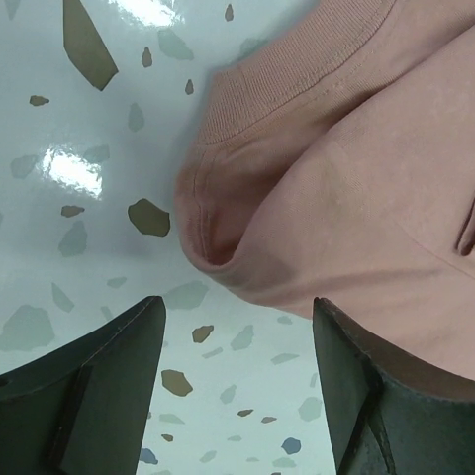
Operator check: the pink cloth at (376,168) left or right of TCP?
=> right
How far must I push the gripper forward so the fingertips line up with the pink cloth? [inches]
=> 1.9
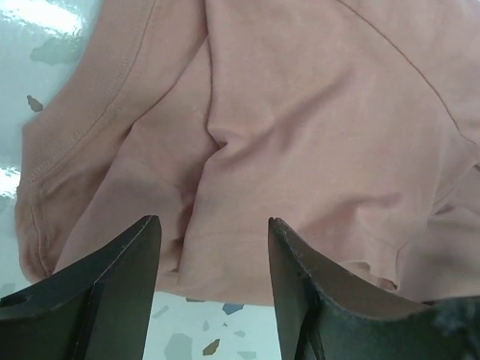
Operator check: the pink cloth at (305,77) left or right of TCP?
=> right
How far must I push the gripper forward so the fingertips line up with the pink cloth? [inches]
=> 4.2
